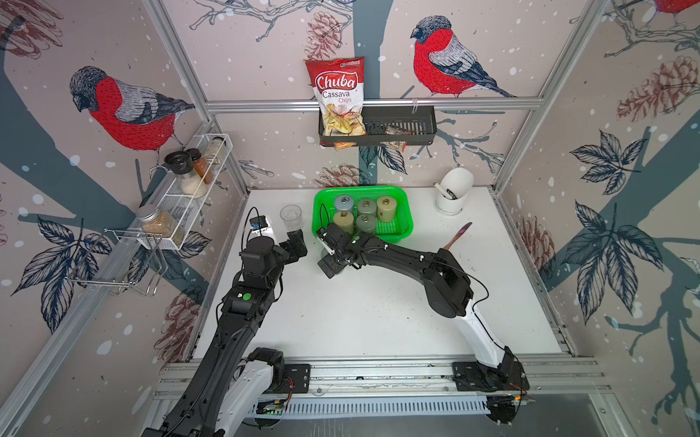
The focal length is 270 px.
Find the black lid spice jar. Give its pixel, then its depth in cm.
(181, 163), 68.9 cm
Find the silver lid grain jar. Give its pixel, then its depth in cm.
(160, 224), 61.1 cm
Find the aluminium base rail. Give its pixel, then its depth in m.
(380, 377), 0.757 m
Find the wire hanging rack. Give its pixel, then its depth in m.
(151, 234), 0.608 m
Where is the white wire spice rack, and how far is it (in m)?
(166, 224), 0.623 m
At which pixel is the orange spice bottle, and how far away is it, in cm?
(200, 164), 76.3 cm
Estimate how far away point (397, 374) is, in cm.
76.5
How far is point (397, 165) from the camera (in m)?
1.201
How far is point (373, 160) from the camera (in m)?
1.180
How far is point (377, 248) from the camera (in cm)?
65.2
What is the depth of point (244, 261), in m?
0.537
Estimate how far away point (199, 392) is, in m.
0.409
